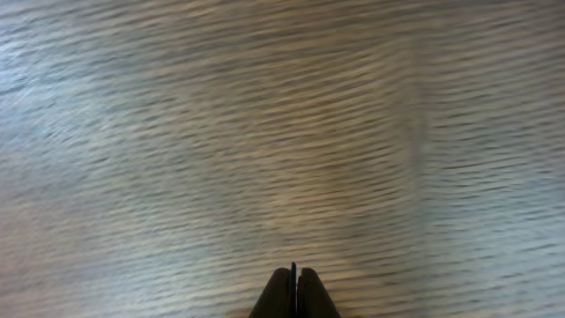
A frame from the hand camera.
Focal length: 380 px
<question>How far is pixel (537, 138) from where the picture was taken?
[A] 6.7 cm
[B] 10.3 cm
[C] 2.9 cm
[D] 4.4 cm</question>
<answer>B</answer>
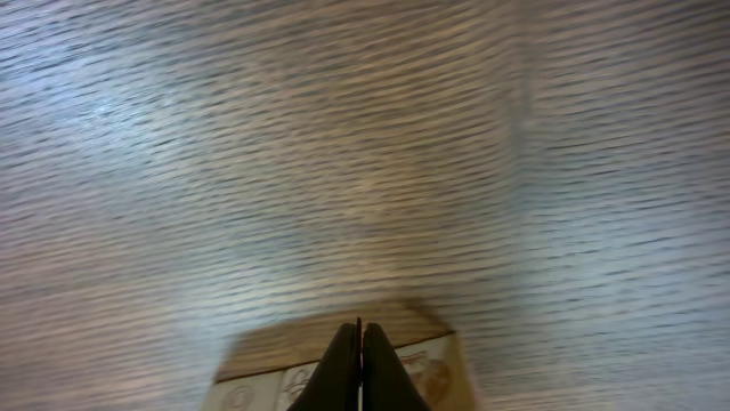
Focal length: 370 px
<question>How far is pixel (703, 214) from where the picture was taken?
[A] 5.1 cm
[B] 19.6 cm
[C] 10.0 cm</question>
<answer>C</answer>
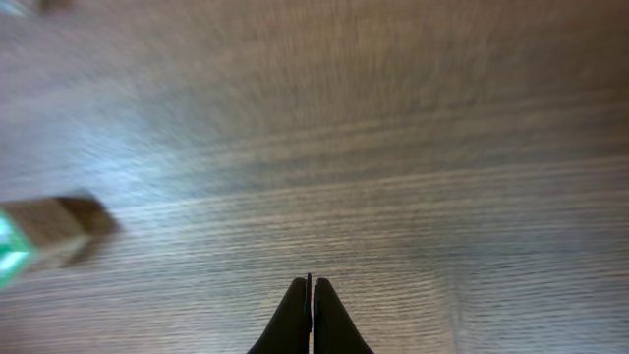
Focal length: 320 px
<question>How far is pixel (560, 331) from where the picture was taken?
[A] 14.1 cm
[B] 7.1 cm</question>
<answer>A</answer>
